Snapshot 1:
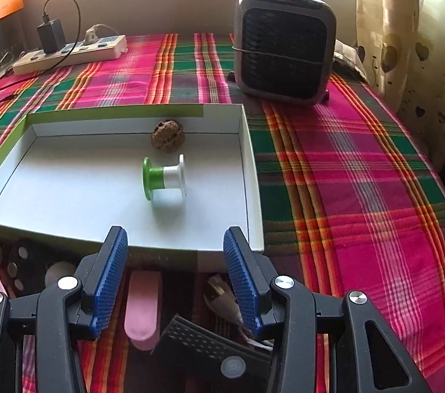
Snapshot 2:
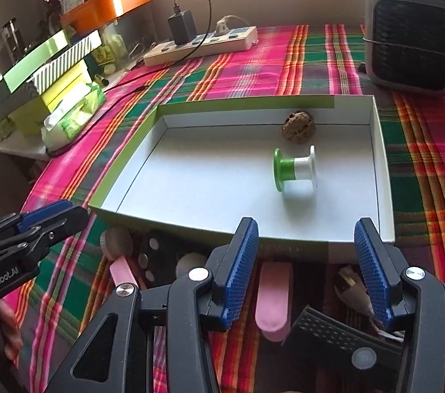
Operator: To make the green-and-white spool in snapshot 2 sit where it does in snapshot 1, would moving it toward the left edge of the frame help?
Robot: yes
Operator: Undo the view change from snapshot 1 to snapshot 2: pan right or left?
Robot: right
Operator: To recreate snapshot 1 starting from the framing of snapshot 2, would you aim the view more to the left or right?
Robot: right
